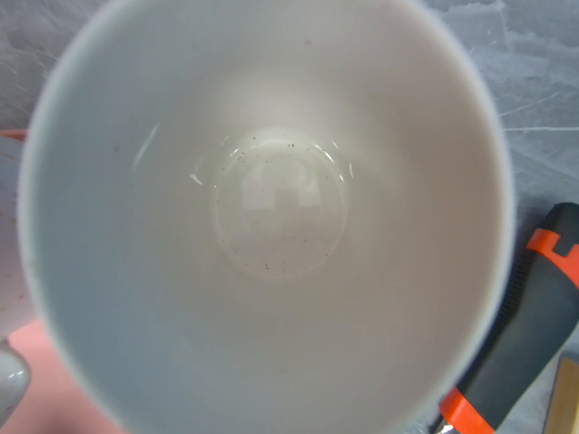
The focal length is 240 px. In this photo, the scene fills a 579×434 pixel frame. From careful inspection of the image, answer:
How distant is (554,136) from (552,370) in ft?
0.471

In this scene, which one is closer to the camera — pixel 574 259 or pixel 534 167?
pixel 574 259

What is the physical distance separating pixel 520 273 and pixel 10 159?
0.260 meters

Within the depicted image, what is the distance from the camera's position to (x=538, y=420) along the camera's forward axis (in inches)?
6.46

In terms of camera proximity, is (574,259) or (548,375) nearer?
(574,259)

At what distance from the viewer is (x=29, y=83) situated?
15.2 cm

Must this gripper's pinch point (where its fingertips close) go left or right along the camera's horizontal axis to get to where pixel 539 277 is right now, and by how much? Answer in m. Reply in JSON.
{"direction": "right", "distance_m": 0.145}

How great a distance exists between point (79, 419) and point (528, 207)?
0.316m

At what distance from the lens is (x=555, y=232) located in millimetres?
141

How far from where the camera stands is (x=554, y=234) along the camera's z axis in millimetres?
141

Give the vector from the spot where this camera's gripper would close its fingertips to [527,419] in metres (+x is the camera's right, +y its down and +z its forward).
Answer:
(0.158, 0.077, 0.068)

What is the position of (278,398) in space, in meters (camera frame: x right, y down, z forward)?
(-0.003, 0.045, 0.067)

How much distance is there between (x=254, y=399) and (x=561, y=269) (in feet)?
0.591

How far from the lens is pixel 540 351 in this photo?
145 mm

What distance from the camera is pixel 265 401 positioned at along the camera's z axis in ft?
0.215

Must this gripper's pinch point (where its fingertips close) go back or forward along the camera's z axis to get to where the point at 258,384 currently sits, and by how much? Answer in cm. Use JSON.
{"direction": "back", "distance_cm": 2.5}

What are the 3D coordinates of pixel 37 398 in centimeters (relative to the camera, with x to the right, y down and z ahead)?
(-15.9, 10.8, 15.7)

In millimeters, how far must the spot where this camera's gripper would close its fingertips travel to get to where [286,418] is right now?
35

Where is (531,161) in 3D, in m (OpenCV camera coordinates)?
(0.158, -0.034, 0.158)

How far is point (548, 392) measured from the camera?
16.4 centimetres

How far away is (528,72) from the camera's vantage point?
156 millimetres

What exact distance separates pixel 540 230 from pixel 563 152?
0.056m

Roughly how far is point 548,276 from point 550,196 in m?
0.053

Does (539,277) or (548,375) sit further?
(548,375)

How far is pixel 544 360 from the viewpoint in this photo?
0.145 metres
